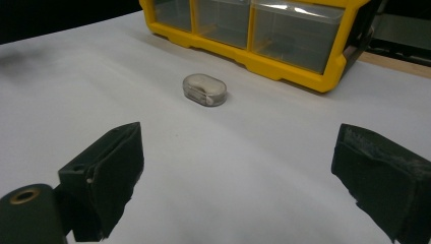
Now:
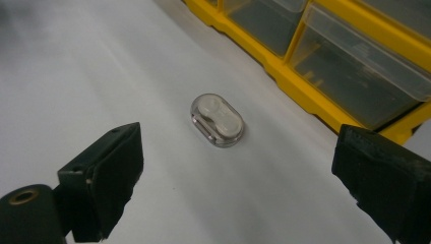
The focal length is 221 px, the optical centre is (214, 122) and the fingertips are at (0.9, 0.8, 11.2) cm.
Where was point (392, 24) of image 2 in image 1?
out of view
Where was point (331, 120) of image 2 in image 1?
[295, 76]
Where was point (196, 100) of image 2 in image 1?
[185, 79]
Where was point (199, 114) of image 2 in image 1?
[190, 85]
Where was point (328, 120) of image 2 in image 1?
[293, 78]
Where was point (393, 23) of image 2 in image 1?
out of view
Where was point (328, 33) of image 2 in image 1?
[273, 6]
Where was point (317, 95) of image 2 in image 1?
[281, 64]
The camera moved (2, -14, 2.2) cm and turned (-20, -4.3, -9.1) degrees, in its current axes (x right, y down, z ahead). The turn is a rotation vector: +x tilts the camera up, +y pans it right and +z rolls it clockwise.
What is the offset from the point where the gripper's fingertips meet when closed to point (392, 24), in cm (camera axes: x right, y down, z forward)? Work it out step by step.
Same point in image 1: out of view, so can't triangulate
Depth by eye ≈ 15.6 cm
Right of the camera ≈ 12.7 cm
Down from the camera ≈ -7.0 cm
From the fingertips = (right, down, depth) - fingertips = (12.7, -7.0, 15.6) - (0.9, 0.8, 11.2) = (11.8, -7.8, 4.4) cm
Between the fingers? no
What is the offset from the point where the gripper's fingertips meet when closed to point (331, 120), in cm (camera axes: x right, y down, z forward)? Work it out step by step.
Same point in image 1: (295, 76)
Lens distortion: small
Without the rotation = (295, 76) rotated by (20, 4.3, 9.1) degrees = (342, 1)
Disparity in y = 1 - 120 = -119 px
Pixels from centre = 1 - 122 = -121 px
Depth = (focal length × move down - pixels from centre × move ahead) / disparity = (221 × (-14) - (-121) × 2.2) / (-119) = (-3094 - (-266.2)) / (-119) = -2827.8 / (-119) = 23.8 cm
Right of the camera ≈ 12.8 cm
Down from the camera ≈ -0.2 cm
From the fingertips = (right, down, depth) - fingertips = (12.8, -0.2, 23.8) - (0.9, 0.8, 11.2) = (11.9, -1.0, 12.6) cm
Between the fingers? no
